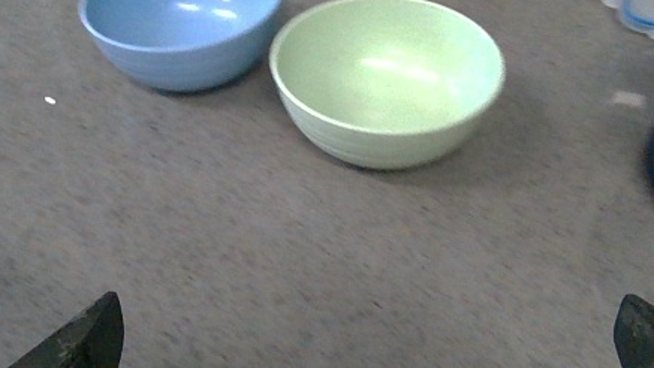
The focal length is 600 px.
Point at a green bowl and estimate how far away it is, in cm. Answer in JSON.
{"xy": [386, 80], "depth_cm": 40.0}
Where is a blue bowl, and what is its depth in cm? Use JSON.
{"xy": [183, 18], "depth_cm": 45.1}
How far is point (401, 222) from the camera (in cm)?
32.9
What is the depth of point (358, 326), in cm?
28.5
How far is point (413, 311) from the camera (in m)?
0.290
